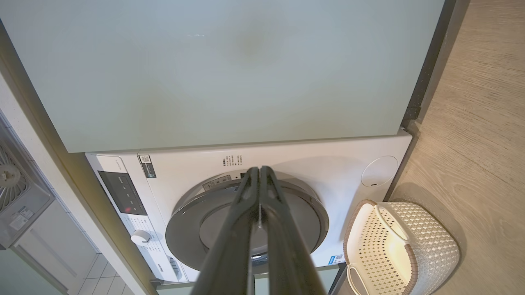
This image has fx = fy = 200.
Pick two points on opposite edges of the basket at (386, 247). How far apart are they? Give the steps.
Actual span ≈ 31.5 cm
Opposite edges: (343, 247), (457, 247)
Span in pixels = 457 - 343 = 114 px
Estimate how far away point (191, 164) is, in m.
0.465
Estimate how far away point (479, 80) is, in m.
0.372
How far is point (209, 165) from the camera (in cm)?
47.3
